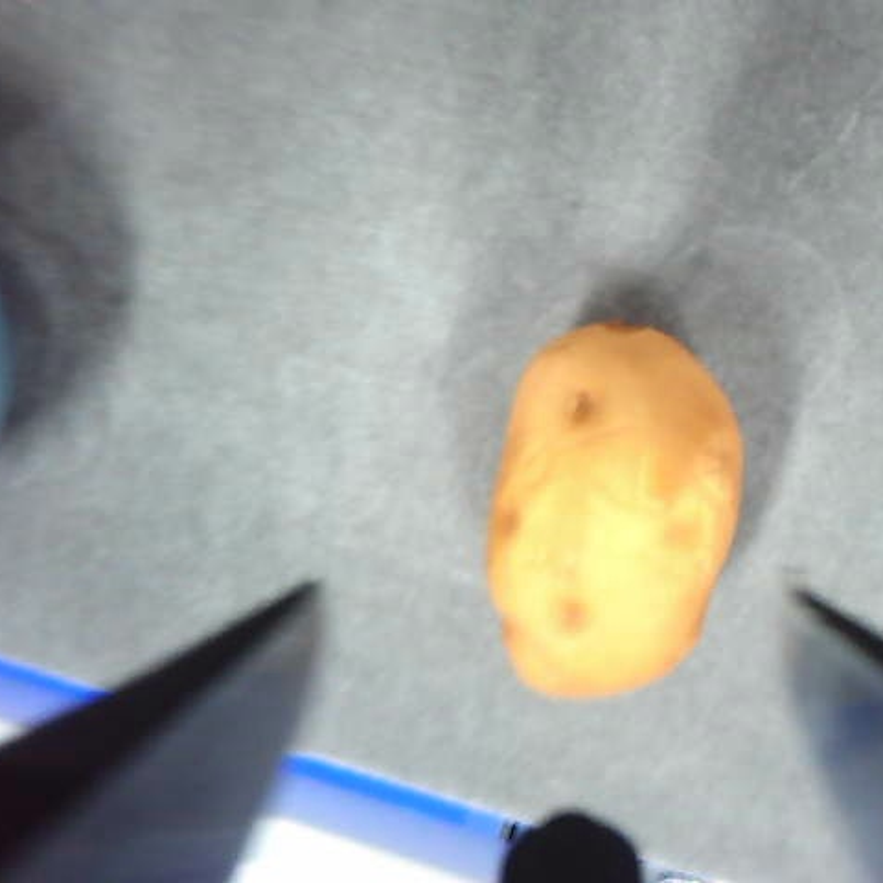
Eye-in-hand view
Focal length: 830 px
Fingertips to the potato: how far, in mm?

54 mm

